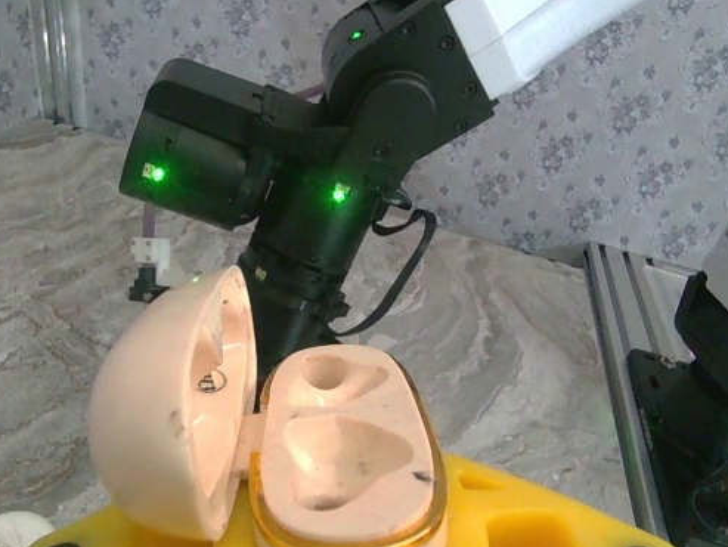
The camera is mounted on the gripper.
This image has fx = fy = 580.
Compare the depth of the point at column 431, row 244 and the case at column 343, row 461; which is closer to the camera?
case at column 343, row 461
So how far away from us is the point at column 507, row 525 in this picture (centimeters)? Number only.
7.0
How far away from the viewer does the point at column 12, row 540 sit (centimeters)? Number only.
28.6
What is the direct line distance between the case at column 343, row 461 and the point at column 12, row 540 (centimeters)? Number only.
30.0
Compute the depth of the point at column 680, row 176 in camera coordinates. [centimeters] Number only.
67.7
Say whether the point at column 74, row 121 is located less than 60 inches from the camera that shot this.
yes
